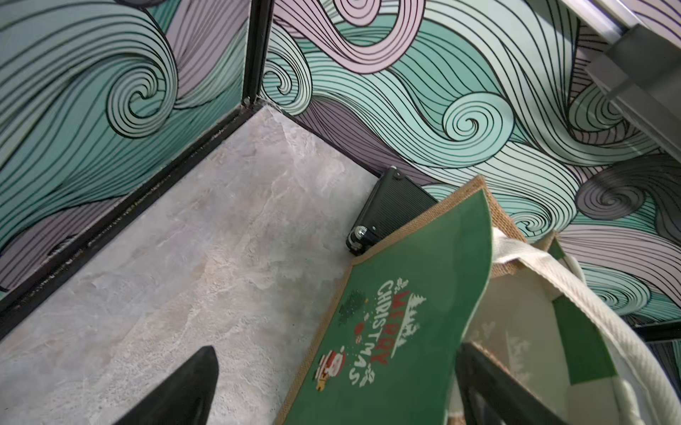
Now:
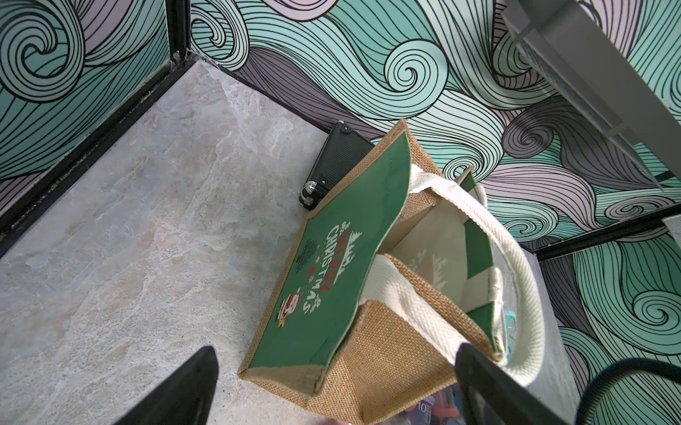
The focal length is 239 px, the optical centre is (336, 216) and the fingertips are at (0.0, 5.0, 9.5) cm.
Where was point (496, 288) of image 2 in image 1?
[634, 417]
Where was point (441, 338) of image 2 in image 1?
out of view
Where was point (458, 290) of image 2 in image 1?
[558, 397]
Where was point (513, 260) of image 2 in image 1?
[642, 371]
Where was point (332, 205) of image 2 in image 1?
[384, 256]
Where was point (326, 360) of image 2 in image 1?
out of view
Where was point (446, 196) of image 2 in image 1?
[537, 270]
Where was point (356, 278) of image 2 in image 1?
[435, 370]
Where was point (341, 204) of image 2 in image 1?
[395, 257]
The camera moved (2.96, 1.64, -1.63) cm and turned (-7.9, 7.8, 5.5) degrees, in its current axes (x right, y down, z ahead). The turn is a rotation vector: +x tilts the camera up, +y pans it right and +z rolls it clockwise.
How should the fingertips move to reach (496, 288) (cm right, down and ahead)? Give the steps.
Match in image 1: (634, 417)
Lens distortion: small
Without the rotation = (634, 417) rotated by (7.9, -7.8, -5.5) degrees = (556, 324)
Parallax in x = 556 - 496 = 60 px
Pixels from centre = 556 - 336 = 220 px
Depth = (focal length × move right - pixels from centre × move ahead) / parallax = (239 × 2.96 - 220 × (-1.63)) / 60 = (707.44 - (-358.6)) / 60 = 1066.04 / 60 = 17.8 cm
Right of the camera ≈ 12.0 cm
Down from the camera ≈ 5.0 cm
From the fingertips = (right, down, depth) - fingertips = (12.0, 5.0, 17.8) - (0.0, 5.0, 9.5) = (12.0, 0.0, 8.3) cm
Between the fingers? no
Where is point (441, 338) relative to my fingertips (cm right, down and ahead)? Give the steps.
Match in image 1: out of view, so can't triangulate
Estimated depth ≈ 13.5 cm
Right of the camera ≈ 6.0 cm
Down from the camera ≈ 6.4 cm
From the fingertips = (right, down, depth) - fingertips = (6.0, 6.4, 13.5) - (0.0, 5.0, 9.5) = (6.0, 1.4, 4.0) cm
Between the fingers? no
